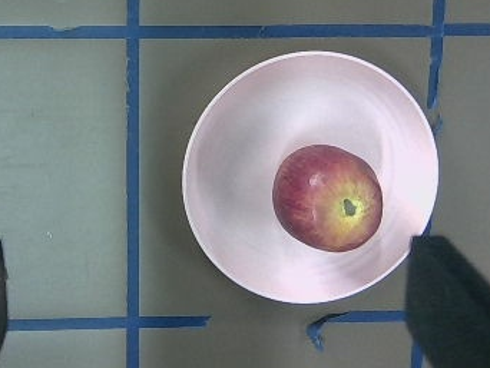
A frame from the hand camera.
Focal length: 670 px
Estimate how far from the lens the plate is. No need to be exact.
around 529mm

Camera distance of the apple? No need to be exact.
around 465mm

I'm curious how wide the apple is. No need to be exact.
around 76mm

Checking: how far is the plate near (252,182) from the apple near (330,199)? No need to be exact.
around 78mm

